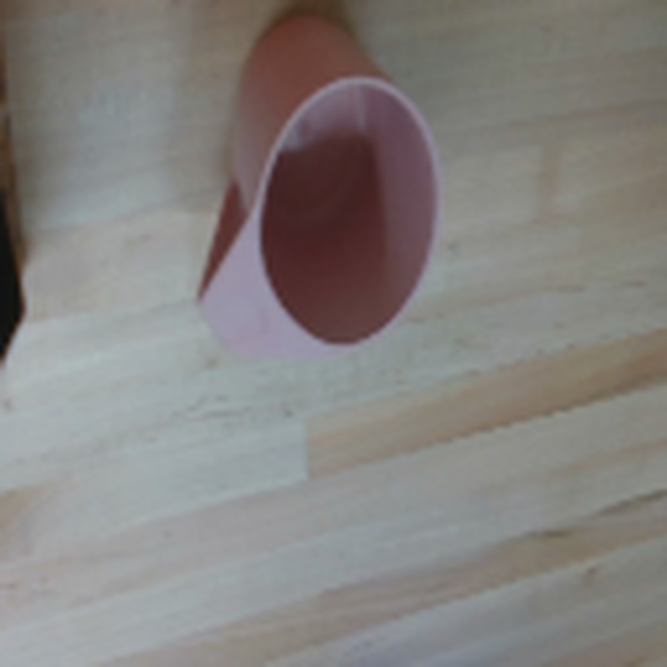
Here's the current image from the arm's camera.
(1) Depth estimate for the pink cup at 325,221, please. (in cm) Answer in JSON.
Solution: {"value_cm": 32.8}
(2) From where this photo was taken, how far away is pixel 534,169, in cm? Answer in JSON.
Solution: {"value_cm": 35.8}
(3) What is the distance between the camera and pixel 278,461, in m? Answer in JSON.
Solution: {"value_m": 0.381}
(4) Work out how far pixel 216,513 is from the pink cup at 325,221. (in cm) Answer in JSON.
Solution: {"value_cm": 14.9}
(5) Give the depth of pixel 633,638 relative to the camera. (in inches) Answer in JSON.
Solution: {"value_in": 20.2}
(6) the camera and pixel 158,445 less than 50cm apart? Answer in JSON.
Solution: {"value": true}
